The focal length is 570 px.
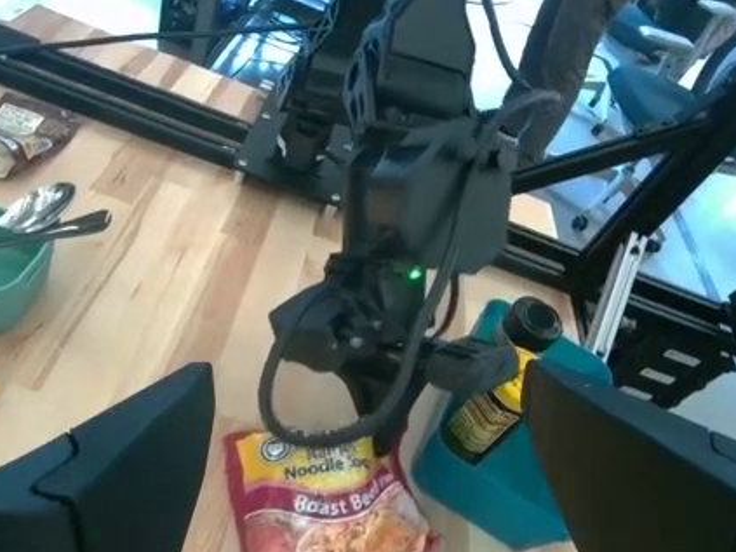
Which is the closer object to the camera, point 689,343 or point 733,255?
point 689,343

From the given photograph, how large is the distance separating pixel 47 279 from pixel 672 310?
691 mm

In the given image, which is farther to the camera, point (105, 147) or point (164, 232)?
point (105, 147)

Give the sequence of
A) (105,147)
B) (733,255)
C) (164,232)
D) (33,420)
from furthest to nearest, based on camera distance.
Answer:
1. (733,255)
2. (105,147)
3. (164,232)
4. (33,420)

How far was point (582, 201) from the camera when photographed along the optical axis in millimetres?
2611

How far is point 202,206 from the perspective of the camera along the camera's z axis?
1.848 ft

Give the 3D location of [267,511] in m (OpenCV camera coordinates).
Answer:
(-0.065, 0.150, 0.353)

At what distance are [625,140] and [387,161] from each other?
1.173 ft

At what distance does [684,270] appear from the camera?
2.568 m

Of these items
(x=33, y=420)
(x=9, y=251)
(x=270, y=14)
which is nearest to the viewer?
(x=33, y=420)

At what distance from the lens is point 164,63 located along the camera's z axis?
714 mm

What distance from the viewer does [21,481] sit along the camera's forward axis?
58mm

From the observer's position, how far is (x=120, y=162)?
564 mm

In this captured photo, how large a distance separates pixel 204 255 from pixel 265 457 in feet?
0.718

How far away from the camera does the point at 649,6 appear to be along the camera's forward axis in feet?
10.404

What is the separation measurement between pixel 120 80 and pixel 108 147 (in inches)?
4.29

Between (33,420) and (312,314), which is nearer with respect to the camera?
(312,314)

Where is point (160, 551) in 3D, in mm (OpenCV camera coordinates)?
(-30, 39, 77)

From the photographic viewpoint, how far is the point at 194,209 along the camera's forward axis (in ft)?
1.827

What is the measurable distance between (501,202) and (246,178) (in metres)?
0.385

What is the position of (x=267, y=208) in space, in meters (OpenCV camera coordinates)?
(-0.109, -0.072, 0.597)

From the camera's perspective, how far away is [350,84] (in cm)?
36.9

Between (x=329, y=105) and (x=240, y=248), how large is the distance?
0.540 feet
